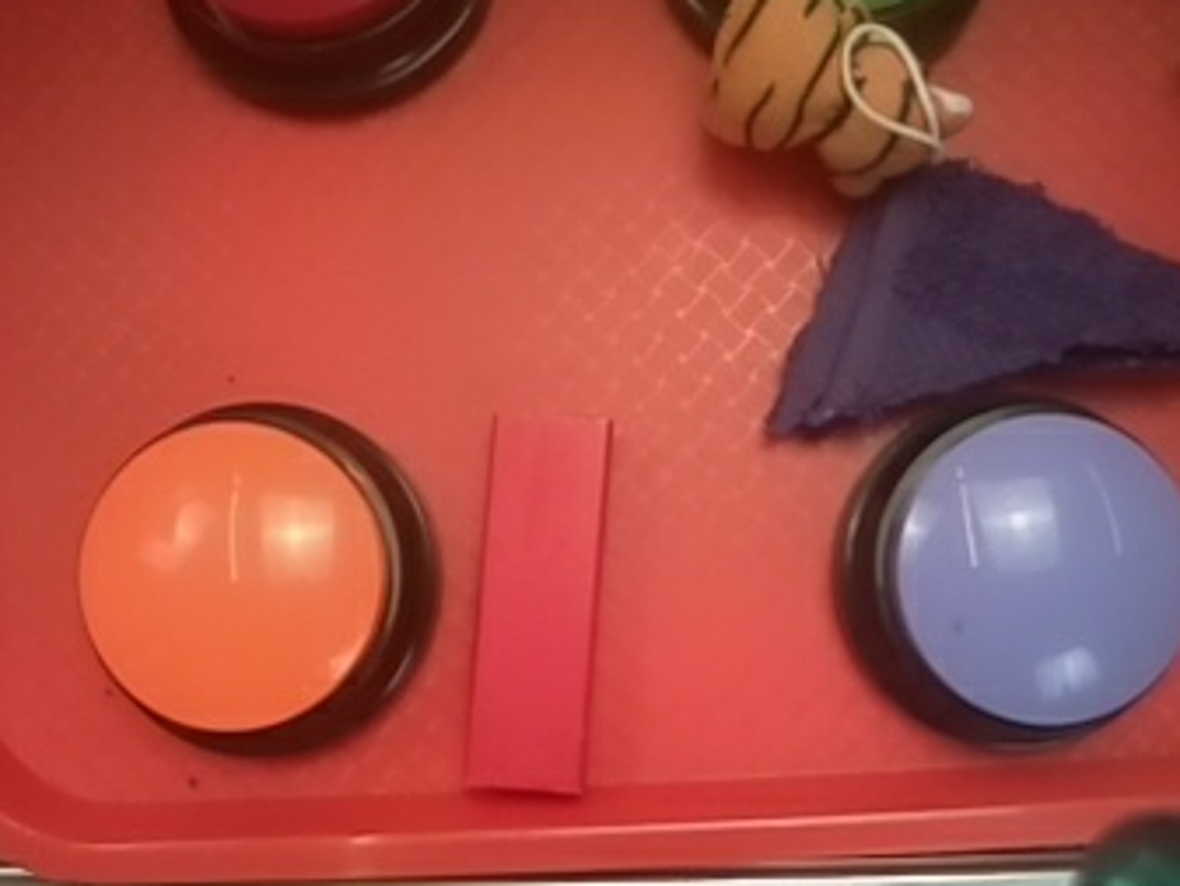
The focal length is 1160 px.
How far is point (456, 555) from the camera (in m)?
0.292
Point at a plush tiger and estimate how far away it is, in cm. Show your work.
Pixel: (807, 68)
Edges: (728, 3), (893, 174)
Size in the image = √((893 − 728)² + (174 − 3)²) = 238 px
Real size ≈ 5.4 cm
Distance = focal length × real size ÷ size in the image = 1160 × 5.4 ÷ 238 = 26.3 cm
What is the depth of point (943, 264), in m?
0.279
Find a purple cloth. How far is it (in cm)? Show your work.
Pixel: (961, 285)
Edges: (985, 173), (1021, 373)
Size in the image = √((1021 − 985)² + (373 − 173)²) = 203 px
Real size ≈ 5.1 cm
Distance = focal length × real size ÷ size in the image = 1160 × 5.1 ÷ 203 = 29.1 cm
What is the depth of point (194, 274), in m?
0.295
